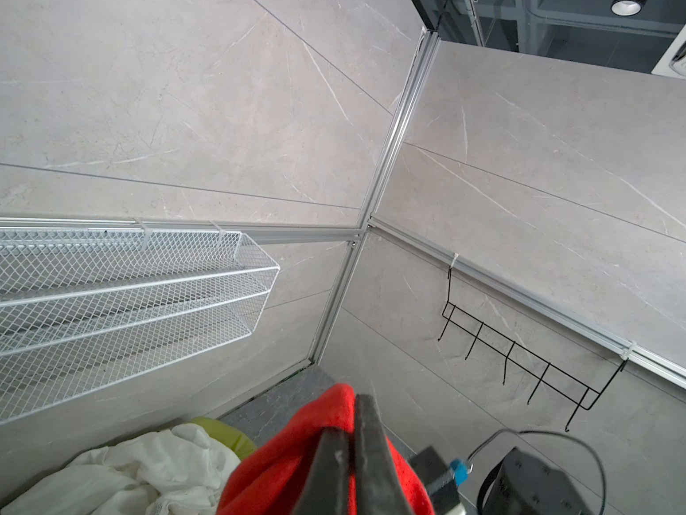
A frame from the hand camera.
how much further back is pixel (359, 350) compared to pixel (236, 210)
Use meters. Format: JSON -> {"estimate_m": 0.414}
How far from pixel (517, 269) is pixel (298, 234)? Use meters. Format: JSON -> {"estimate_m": 0.510}
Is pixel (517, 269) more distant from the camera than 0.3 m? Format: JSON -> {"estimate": true}
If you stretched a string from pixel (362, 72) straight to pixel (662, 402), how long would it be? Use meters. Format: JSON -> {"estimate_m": 0.851}
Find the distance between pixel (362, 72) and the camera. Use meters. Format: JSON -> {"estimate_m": 0.619}
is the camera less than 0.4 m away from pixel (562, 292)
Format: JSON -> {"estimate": false}
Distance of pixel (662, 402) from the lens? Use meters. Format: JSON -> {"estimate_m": 0.557}
